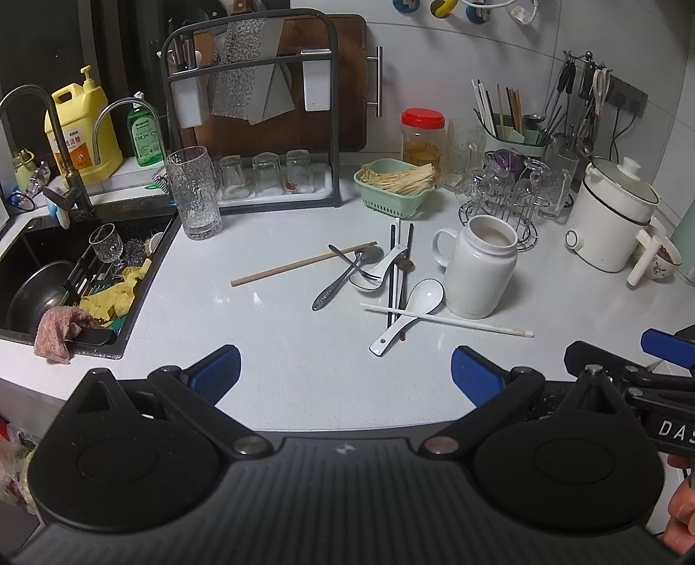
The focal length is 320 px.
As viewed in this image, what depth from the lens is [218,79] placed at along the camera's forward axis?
0.439m

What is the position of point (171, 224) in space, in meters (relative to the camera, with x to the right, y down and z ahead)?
(-0.365, -0.102, 0.609)

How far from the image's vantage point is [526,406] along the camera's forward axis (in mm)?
74

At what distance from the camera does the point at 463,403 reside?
1.099 feet

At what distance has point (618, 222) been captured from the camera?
0.424 metres

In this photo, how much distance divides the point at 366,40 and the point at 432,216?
0.377 meters

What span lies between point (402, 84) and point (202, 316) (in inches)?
23.19

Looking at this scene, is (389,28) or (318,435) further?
(389,28)

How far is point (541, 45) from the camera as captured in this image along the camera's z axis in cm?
51.0

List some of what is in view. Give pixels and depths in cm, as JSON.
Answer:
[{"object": "white jar", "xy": [479, 267], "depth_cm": 36.8}]

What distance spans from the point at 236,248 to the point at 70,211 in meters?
0.547

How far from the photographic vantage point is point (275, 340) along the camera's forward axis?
40.2cm

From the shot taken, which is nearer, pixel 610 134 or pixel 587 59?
pixel 587 59

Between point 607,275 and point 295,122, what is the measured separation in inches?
27.02

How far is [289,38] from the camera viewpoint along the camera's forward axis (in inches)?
19.46

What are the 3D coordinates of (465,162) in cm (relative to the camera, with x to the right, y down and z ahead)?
(24.3, -22.7, 60.9)

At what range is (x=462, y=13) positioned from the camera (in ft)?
1.583

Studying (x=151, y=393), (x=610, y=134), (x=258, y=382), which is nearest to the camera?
(x=151, y=393)
